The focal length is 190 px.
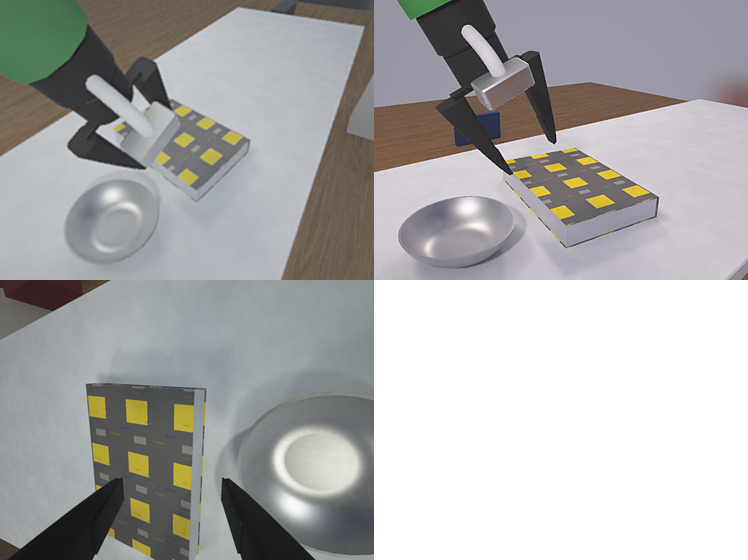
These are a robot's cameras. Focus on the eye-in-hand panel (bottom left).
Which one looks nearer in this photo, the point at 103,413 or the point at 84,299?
the point at 103,413

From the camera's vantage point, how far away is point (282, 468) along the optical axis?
199 mm

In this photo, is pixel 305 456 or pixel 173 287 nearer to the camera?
pixel 305 456

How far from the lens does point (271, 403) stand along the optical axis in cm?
19.6

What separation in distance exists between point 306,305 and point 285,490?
178 mm

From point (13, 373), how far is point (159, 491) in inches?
16.60

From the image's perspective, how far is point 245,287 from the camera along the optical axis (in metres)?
0.19

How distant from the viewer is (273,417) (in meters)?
0.17

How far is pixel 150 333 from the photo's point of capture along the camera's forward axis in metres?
0.24

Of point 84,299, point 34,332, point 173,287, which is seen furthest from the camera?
point 34,332

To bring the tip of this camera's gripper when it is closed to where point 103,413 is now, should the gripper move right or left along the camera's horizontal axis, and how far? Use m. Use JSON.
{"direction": "left", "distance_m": 0.104}

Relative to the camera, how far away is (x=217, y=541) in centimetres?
25.7

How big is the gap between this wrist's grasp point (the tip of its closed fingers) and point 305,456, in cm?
14.0

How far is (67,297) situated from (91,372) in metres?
1.44

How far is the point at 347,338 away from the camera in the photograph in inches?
6.31

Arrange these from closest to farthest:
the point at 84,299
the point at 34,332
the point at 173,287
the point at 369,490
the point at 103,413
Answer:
the point at 369,490 → the point at 173,287 → the point at 103,413 → the point at 84,299 → the point at 34,332

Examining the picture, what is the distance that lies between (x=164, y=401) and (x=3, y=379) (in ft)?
1.49

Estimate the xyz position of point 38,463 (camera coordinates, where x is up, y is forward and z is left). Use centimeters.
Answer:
(-9.9, 43.3, 34.0)

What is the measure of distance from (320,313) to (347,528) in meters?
0.19

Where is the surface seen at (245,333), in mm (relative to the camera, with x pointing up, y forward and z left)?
(89, 194, -60)

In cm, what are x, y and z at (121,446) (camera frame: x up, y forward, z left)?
(-3.6, 25.3, 8.8)

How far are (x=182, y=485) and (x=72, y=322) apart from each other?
0.30 m

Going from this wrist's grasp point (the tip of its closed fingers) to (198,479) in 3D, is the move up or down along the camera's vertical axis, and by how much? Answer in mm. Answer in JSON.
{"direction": "down", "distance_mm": 29}

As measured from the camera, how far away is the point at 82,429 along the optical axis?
1.113ft

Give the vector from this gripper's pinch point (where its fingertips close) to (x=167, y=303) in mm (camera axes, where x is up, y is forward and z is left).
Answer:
(187, 94, 14)

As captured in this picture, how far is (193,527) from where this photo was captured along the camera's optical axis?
0.806 feet
